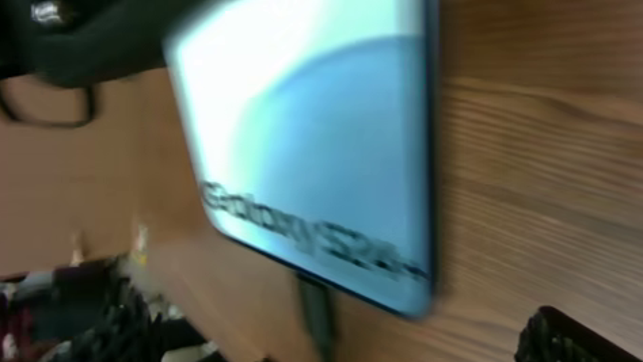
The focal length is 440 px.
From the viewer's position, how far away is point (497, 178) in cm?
30.6

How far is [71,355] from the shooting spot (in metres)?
0.072

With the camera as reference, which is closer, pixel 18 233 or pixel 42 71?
pixel 42 71

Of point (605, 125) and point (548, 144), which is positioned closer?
point (605, 125)

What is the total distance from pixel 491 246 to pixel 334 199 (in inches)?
10.35

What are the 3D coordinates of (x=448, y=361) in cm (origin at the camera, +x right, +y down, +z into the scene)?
(10.4, 14.8, 35.8)

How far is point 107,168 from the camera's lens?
0.793 metres

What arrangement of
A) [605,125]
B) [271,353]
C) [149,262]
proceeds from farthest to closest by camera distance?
1. [149,262]
2. [271,353]
3. [605,125]

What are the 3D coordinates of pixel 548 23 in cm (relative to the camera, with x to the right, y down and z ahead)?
(14.5, -10.0, 26.7)

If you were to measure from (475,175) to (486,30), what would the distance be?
4.10 inches

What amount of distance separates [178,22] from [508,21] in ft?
0.846

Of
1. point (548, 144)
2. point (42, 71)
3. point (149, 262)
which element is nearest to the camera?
point (42, 71)

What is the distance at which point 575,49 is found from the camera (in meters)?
0.257

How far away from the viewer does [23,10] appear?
0.372 ft

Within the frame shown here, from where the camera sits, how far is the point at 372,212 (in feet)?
0.267

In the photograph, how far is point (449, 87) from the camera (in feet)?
1.070

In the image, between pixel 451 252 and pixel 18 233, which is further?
pixel 18 233

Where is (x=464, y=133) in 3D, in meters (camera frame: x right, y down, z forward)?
(0.107, -0.036, 0.322)

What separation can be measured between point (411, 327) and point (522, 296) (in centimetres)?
11.1

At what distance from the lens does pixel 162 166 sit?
0.753 meters

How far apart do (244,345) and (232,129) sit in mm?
563

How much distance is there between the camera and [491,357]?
12.86 inches
